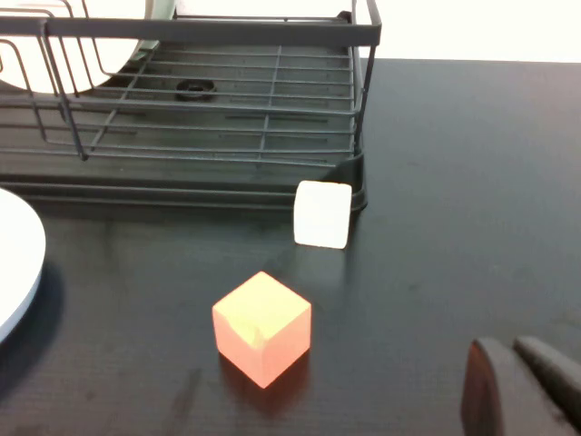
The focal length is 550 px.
<question>Is it more than 600 millimetres from the camera to the orange cube at 261,327?</question>
<answer>No</answer>
<question>Camera-to-rack at 227,32 range, in mm? Reply in plain English.</question>
<answer>I'd say 341 millimetres.</answer>
<question>Looking at this photo, what's the depth of the spot at pixel 378,421, in mm? Reply in plain English.</question>
<answer>The depth is 289 millimetres.</answer>
<question>Give an estimate of the distance between the orange cube at 261,327 and the rack at 227,32. Report lengths in mm. Reply in plain English.</question>
<answer>Looks like 183 millimetres.</answer>
<question>Depth of the plate at 14,263 from the viewer, in mm? Reply in plain English.</question>
<answer>About 344 millimetres from the camera.</answer>
<question>What's the difference between how far the spot at pixel 576,172 is and how far the spot at pixel 229,300 is from the camera, in mm? Reply in plain English.</question>
<answer>Something like 170 millimetres.</answer>
<question>Depth estimate for the spot at pixel 344,408, please. Report lengths in mm. Reply in plain English.</question>
<answer>Maybe 294 millimetres.</answer>
